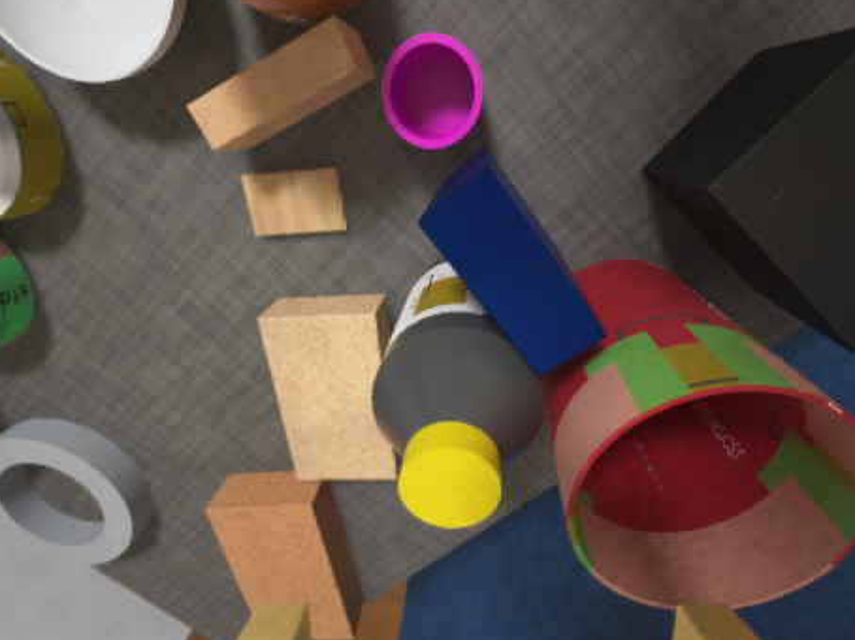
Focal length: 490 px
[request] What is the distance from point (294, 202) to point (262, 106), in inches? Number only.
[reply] 2.2
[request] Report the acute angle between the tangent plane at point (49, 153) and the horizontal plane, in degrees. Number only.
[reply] 90
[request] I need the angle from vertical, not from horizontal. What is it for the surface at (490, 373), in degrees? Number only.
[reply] 33
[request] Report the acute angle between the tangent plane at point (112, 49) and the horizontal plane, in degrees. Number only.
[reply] 51
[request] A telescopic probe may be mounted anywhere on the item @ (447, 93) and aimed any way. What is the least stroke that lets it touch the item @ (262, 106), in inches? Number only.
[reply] 0.4
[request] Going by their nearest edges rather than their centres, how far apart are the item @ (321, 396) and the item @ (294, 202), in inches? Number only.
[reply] 1.4
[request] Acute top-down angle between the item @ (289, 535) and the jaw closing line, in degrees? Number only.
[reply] 82
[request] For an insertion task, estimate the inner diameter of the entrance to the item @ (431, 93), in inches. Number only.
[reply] 1.3
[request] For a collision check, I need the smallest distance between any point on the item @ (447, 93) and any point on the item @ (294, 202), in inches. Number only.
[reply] 1.6
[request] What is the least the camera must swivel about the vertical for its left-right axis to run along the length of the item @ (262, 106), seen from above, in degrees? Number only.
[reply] 25
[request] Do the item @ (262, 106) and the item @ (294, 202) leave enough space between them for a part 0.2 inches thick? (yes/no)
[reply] yes
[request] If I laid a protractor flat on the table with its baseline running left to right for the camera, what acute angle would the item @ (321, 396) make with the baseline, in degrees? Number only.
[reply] 85
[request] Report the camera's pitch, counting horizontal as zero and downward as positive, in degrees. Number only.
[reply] 68
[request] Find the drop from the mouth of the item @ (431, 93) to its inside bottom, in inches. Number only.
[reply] 1.3
